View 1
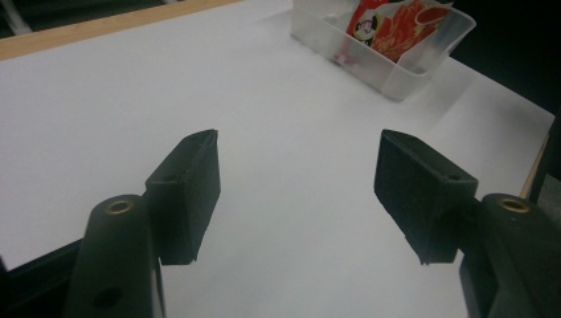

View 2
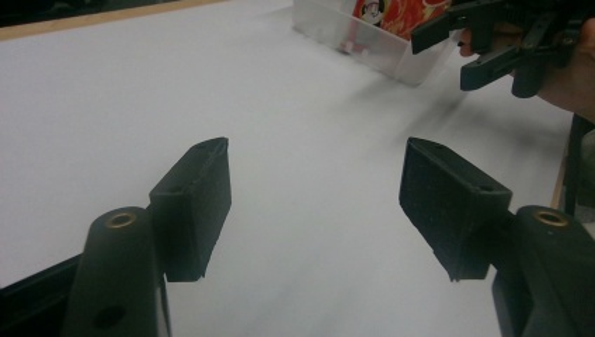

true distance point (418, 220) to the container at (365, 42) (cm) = 35.4
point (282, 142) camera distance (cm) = 27.8
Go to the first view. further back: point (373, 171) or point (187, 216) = point (373, 171)
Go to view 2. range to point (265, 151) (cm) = 26.6
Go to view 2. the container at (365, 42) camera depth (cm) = 39.6
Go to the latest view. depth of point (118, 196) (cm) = 20.9
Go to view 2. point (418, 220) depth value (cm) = 9.5
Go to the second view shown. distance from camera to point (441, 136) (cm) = 33.1
